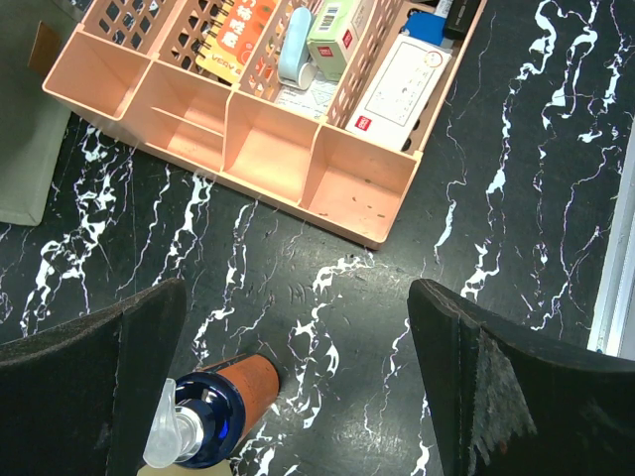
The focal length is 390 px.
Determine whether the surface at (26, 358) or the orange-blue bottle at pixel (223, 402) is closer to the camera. The surface at (26, 358), it seems.
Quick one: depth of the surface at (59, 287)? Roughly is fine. It's roughly 40 cm from the lens.
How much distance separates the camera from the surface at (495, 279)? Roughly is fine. Looks like 36 cm.
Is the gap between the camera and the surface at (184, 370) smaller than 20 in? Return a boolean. true
